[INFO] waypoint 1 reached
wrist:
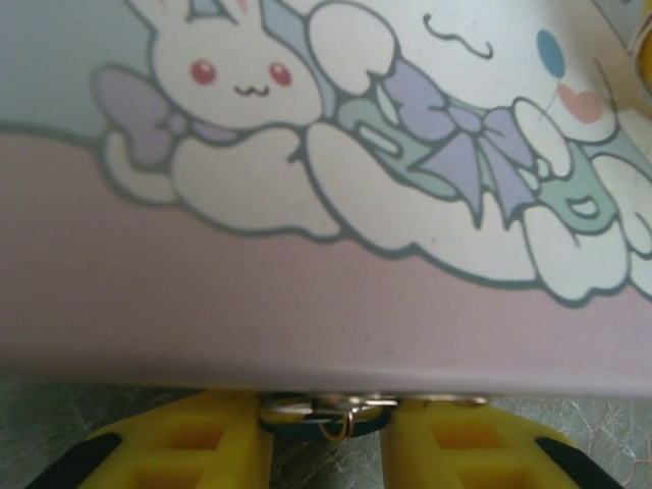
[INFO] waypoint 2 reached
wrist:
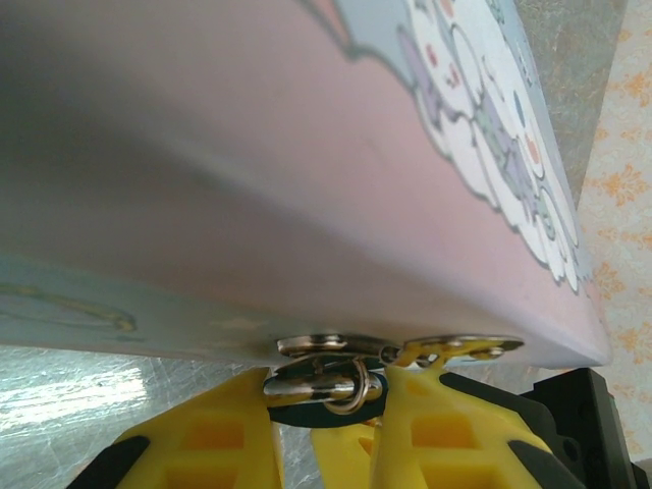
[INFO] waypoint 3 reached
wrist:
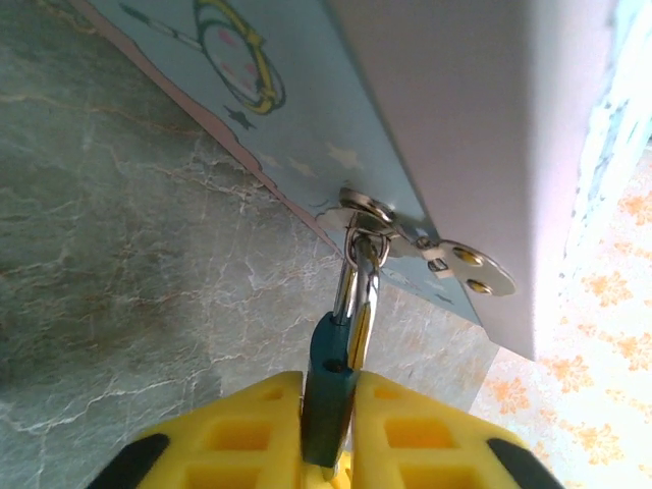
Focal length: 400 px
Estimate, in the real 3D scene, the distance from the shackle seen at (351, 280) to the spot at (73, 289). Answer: 5.7 centimeters
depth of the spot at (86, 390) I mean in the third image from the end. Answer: 8.3 centimeters
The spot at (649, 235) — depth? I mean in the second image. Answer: 54.6 centimeters
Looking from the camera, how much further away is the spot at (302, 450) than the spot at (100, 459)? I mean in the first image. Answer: 3.9 centimeters
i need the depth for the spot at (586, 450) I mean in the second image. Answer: 12.8 centimeters
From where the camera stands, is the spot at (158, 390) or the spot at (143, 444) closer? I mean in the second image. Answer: the spot at (143, 444)
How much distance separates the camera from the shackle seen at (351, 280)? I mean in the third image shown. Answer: 7.9 centimeters
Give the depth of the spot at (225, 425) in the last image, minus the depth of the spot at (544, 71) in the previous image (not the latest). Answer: -28.6 centimeters
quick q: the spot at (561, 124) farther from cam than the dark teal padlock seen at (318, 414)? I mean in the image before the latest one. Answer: yes
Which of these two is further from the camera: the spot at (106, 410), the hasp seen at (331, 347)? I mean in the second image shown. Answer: the spot at (106, 410)
